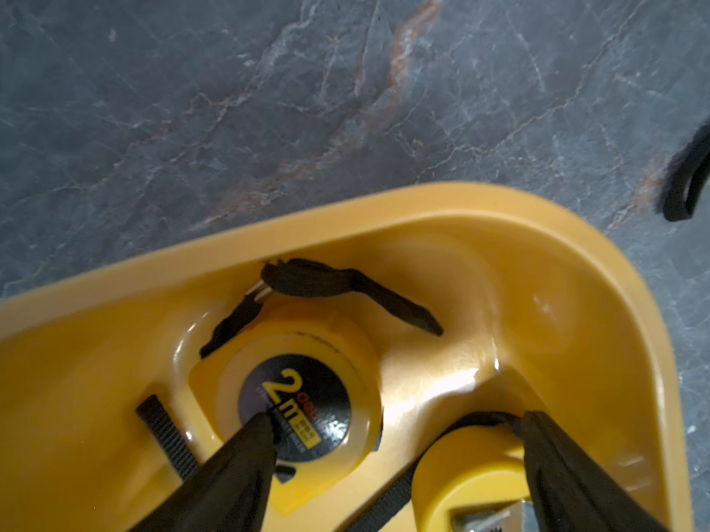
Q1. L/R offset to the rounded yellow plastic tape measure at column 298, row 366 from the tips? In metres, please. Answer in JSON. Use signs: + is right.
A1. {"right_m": -0.028}

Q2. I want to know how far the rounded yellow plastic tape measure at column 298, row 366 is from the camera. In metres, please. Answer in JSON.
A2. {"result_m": 0.089}

